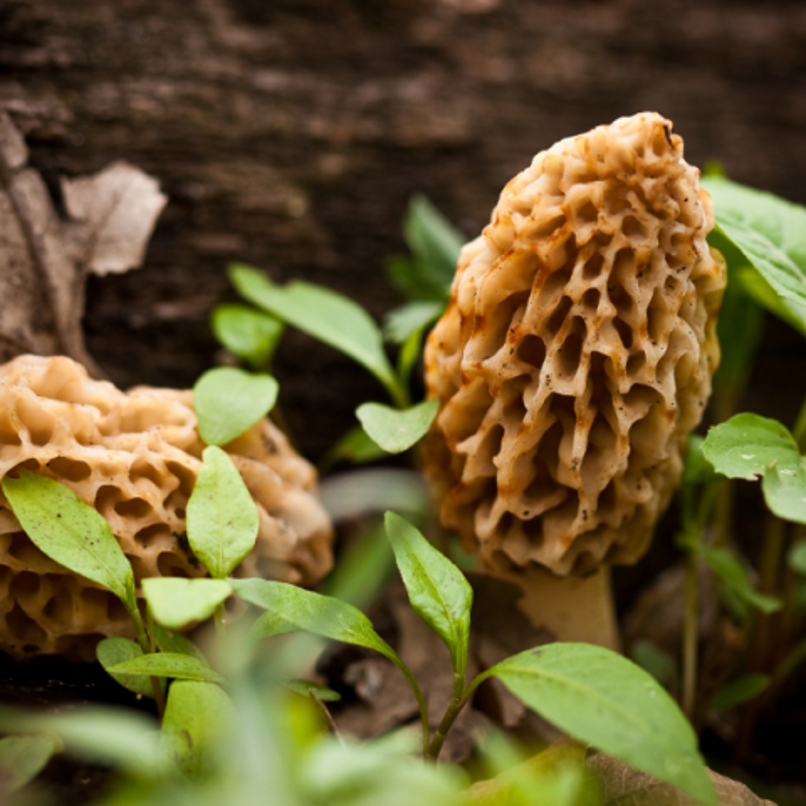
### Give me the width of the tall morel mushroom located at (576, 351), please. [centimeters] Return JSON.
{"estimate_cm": 3.3}

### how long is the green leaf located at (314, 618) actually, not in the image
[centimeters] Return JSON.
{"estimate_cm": 2.3}

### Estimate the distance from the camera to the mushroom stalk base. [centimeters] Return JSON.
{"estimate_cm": 15.7}

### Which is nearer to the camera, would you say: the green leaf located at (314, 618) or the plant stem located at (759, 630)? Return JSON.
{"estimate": "green leaf"}

